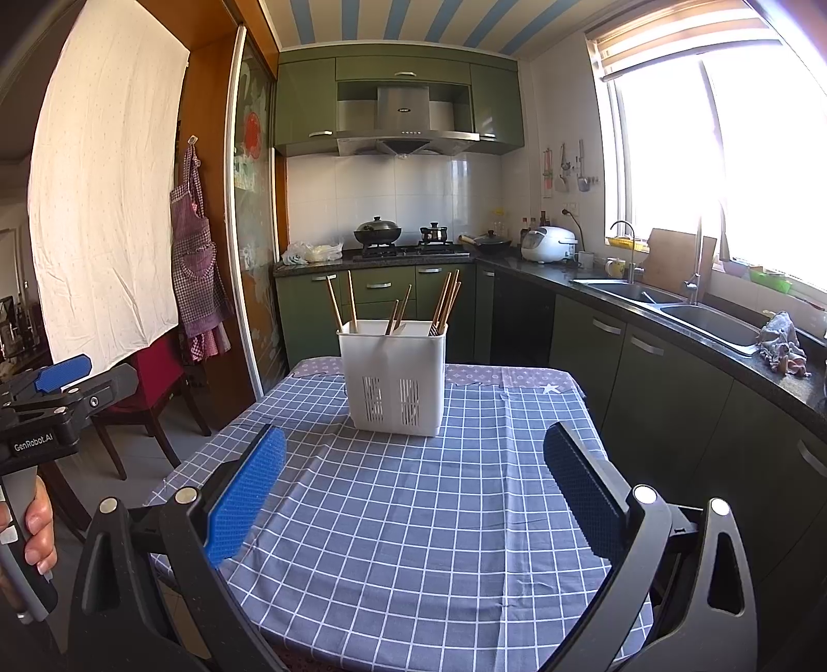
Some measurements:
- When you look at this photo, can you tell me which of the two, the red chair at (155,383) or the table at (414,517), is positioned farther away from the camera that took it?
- the red chair
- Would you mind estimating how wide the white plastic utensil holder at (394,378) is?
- 14.0cm
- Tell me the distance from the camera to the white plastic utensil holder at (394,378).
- 42.4cm
